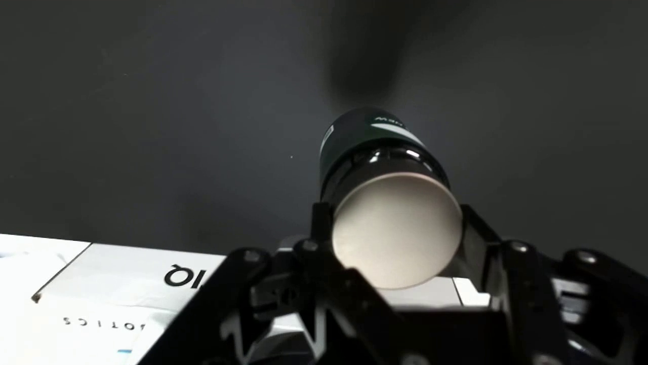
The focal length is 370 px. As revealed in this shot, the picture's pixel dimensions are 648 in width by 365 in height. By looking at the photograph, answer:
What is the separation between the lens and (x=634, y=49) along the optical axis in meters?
0.313

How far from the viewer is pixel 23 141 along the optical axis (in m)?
0.374

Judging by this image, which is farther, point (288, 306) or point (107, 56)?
point (107, 56)

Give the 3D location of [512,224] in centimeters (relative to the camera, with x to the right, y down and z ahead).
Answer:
(19.7, 4.3, 39.3)

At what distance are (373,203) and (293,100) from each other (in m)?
0.223

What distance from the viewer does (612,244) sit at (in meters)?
0.399

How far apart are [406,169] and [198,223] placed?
0.320m

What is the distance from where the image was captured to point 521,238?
0.401 m

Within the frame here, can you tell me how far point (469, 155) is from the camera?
0.361 m

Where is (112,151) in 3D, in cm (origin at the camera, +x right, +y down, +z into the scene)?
(-21.6, -3.3, 37.5)

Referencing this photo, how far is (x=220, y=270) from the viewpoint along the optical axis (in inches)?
4.25

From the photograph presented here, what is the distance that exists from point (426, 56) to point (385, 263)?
0.756 ft

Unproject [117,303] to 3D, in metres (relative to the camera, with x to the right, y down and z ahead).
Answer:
(-0.201, 0.114, 0.357)

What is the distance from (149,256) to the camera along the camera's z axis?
1.364ft

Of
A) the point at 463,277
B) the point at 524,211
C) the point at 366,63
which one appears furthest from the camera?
the point at 463,277

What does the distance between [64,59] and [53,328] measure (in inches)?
10.26

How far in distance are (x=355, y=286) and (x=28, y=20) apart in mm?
388

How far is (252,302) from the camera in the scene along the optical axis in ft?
0.350

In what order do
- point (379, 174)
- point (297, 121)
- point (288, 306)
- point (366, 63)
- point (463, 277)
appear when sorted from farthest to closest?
point (463, 277) > point (297, 121) > point (366, 63) > point (379, 174) > point (288, 306)

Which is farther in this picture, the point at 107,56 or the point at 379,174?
the point at 107,56

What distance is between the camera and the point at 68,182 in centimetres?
39.3

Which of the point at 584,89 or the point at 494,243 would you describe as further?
the point at 584,89

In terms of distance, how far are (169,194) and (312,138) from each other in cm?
16.7
